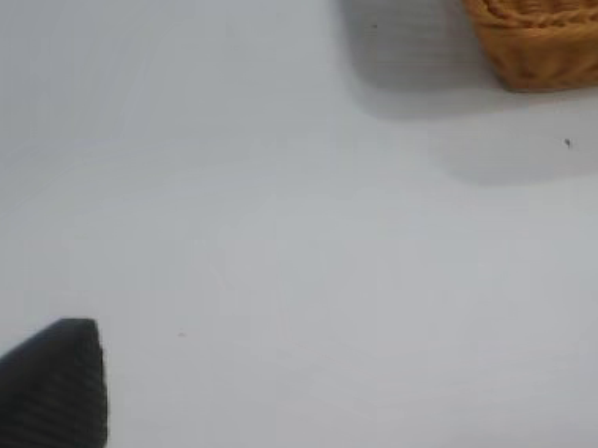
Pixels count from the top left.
The 3D distance between the spot at x=516, y=414 and the spot at x=152, y=130 comes to twenty-four centimetres.
The 3D distance between the spot at x=393, y=380 and the spot at x=597, y=399 comes to nine centimetres.
The 3D distance between the spot at x=164, y=311 and the spot at x=562, y=349 comes to eighteen centimetres.
Of the spot at x=516, y=414 and the spot at x=120, y=138, the lower depth value goes to the spot at x=516, y=414.
The spot at x=562, y=349 is at a depth of thirty-five centimetres.
The depth of the spot at x=152, y=130 is forty-five centimetres.
Relative to the camera, the spot at x=597, y=399 sits at a depth of thirty-four centimetres.
The spot at x=164, y=311 has a depth from the camera of thirty-eight centimetres.
